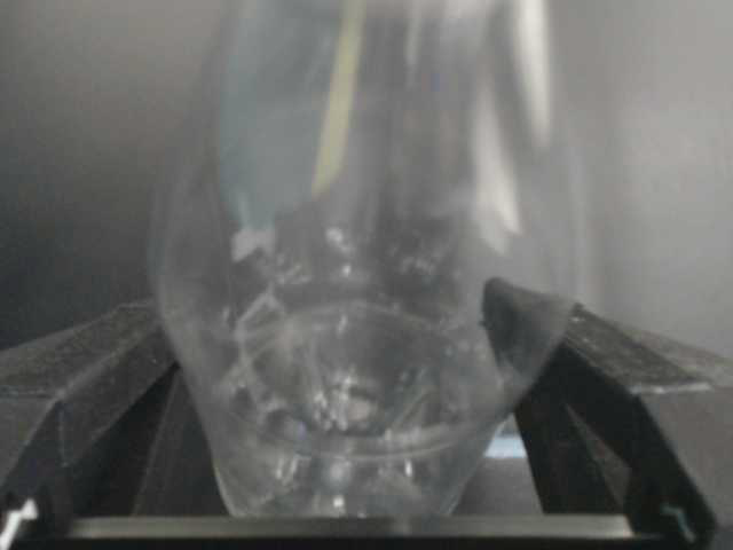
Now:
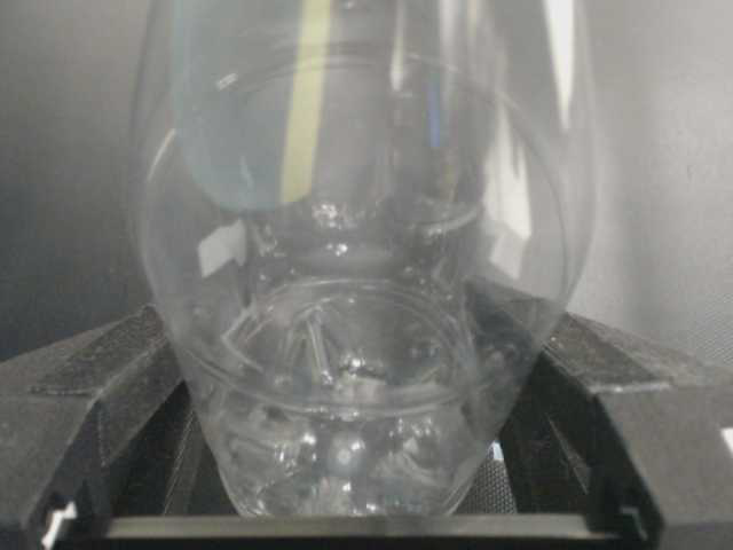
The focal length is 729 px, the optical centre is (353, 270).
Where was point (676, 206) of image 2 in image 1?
[654, 279]
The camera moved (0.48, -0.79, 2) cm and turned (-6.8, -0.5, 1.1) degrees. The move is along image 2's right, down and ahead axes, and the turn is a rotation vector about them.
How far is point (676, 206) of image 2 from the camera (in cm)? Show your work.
Same point in image 1: (654, 279)
Lens distortion: small
Without the rotation = (654, 279) rotated by (6.8, 0.5, -1.1) degrees = (663, 186)
Shift in y = 186 - 206 = -20 px
Pixels from centre = 186 - 270 = -84 px
Depth = (focal length * move down - pixels from centre * move ahead) / shift = (729 * (-0.79) - (-84) * 2) / (-20) = (-575.91 - (-168)) / (-20) = -407.91 / (-20) = 20.4 cm
